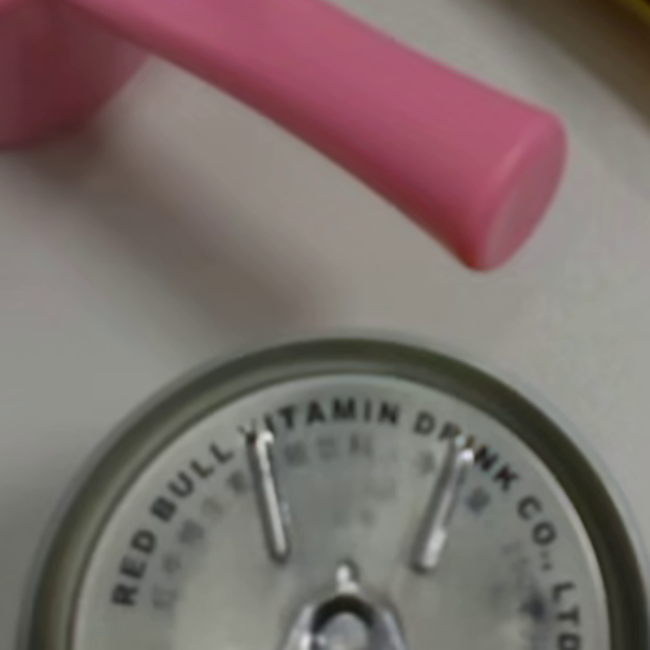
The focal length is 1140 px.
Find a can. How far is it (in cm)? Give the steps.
Location: (342, 562)
Opposite edges: (40, 559), (643, 559)
Apparent size = 643 - 40 = 603 px
Actual size ≈ 5.6 cm
Depth = focal length * actual size / apparent size = 1140 * 5.6 / 603 = 10.6 cm
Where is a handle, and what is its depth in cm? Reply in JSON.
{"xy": [467, 157], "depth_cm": 12.6}
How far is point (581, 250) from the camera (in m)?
0.199
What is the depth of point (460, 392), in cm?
11.0
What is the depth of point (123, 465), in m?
0.108
